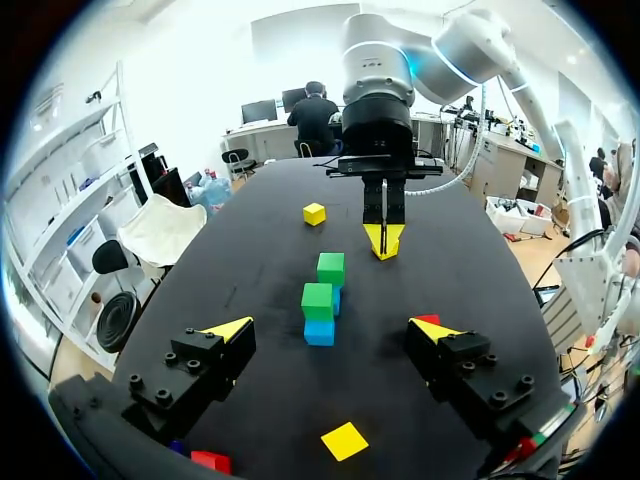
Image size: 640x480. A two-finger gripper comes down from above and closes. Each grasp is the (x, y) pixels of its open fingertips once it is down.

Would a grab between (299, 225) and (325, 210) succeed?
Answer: Yes

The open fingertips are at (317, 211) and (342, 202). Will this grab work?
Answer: No

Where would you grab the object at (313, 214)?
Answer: [[297, 216], [333, 220]]

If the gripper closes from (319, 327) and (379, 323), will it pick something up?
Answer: No

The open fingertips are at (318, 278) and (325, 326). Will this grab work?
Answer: No

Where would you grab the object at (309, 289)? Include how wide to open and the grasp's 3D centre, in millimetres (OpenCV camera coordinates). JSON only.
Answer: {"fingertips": [[297, 316], [343, 317]], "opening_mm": 53, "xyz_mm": [-11, 82, 227]}

